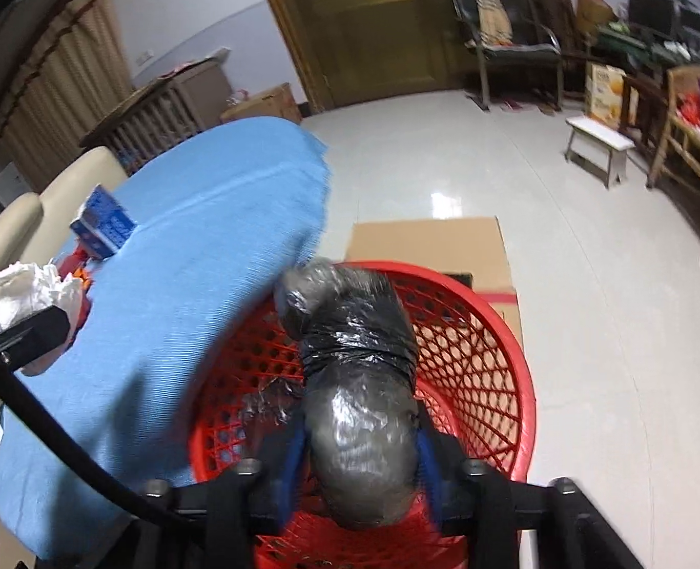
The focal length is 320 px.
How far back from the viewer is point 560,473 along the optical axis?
494 millimetres

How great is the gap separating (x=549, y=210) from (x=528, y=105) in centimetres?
127.4

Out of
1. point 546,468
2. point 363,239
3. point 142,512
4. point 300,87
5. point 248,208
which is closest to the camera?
point 142,512

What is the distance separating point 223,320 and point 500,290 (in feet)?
1.032

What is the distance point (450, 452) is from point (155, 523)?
0.083 metres

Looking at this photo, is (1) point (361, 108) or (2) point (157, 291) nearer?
(2) point (157, 291)

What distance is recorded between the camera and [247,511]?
0.186ft

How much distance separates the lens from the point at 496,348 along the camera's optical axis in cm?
19.3

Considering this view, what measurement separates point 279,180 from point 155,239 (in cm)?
16.7

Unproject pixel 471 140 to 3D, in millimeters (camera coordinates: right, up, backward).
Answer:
(631, 784, -1473)

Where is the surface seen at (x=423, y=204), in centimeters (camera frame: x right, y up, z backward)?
(28.7, 32.4, -121.0)

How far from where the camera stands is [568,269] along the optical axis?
2.731 ft

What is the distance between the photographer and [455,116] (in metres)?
1.724

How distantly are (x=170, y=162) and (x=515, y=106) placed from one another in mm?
2086

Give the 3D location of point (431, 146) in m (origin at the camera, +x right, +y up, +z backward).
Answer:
(0.419, 0.733, -1.512)

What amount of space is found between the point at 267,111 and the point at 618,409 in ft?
7.964

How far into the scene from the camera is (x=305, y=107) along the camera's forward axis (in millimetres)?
2325

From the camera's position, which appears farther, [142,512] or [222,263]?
[222,263]

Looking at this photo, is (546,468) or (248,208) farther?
(546,468)

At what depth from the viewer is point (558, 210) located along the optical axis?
1.003m

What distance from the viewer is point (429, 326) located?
260 millimetres

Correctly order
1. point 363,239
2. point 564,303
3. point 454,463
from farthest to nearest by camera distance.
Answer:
point 564,303
point 363,239
point 454,463

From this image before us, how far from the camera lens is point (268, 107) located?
1.917 metres
